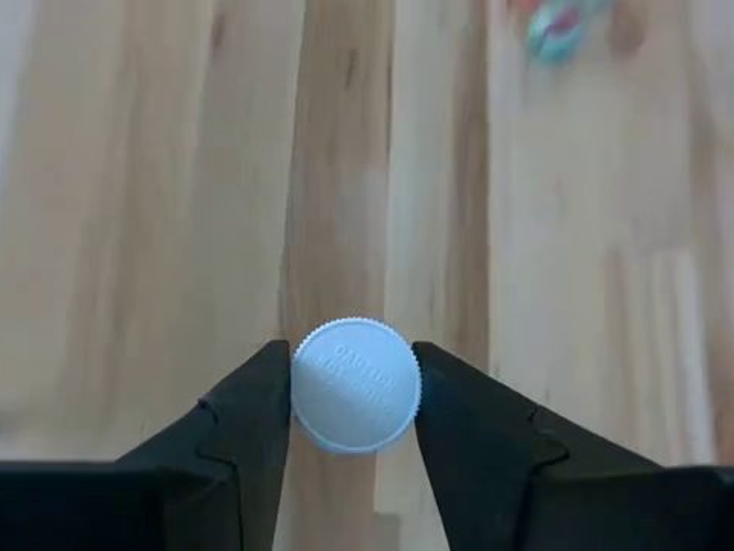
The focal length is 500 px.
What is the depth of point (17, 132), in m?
0.224
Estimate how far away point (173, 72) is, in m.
0.229
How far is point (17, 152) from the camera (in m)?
0.222
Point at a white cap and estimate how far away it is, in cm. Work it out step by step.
Location: (357, 391)
Opposite edges: (356, 319), (356, 452)
Span in the image = 452 − 319 = 133 px
True span ≈ 2.4 cm
Depth = focal length × true span / span in the image = 500 × 2.4 / 133 = 9.0 cm
